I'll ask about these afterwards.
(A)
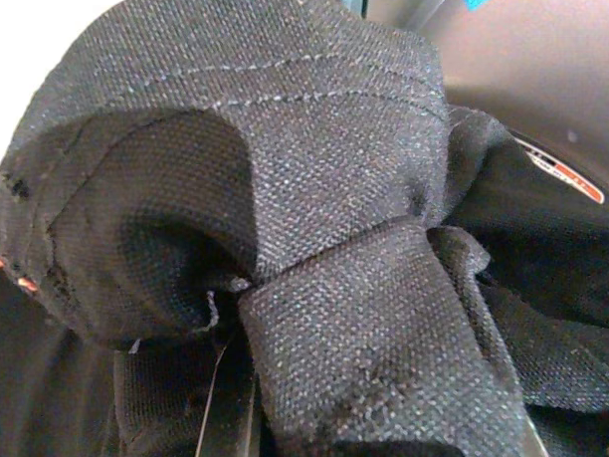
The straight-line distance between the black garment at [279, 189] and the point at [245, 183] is 0.5 cm.
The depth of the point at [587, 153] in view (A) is 20.4 cm.
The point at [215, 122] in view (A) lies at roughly 6.4 cm from the camera.
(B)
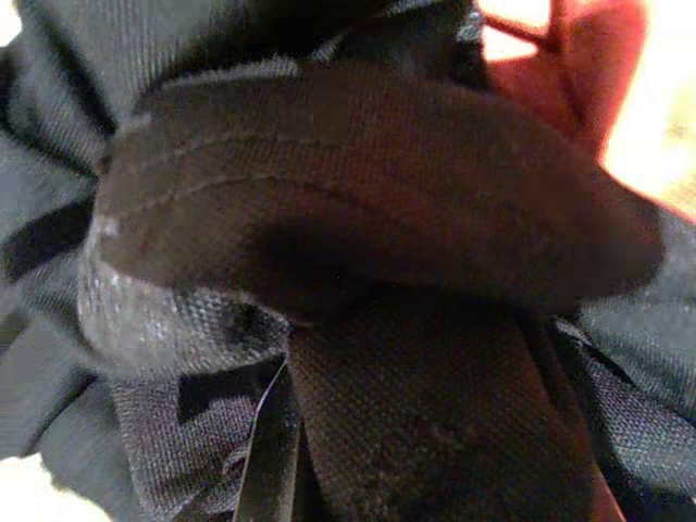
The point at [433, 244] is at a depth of 6.8 cm.
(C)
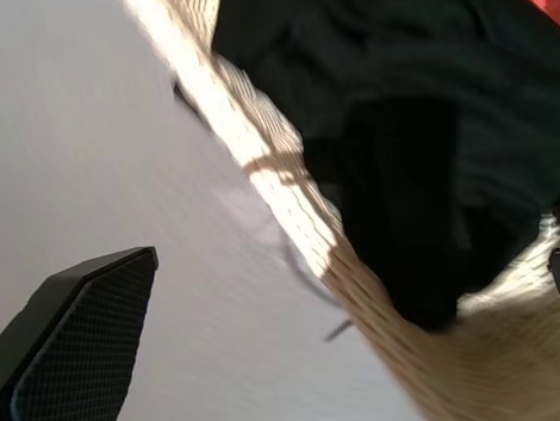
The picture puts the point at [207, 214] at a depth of 68.0 cm.
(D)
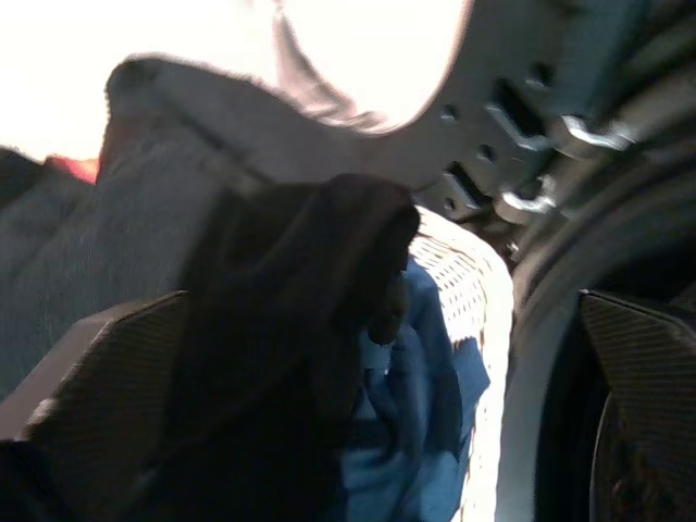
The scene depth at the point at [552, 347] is 25.9 cm.
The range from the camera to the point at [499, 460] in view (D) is 26.9 cm.
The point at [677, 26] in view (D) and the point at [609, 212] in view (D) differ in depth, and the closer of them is the point at [677, 26] in view (D).
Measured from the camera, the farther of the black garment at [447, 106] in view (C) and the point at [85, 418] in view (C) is the black garment at [447, 106] in view (C).
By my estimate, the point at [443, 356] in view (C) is 22.5 cm from the camera.
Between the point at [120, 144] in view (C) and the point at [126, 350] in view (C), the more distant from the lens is the point at [120, 144] in view (C).
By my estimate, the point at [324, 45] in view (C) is 22.0 cm from the camera.
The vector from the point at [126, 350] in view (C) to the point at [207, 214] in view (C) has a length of 58.8 cm.
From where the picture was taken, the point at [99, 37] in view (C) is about 71.0 cm away.
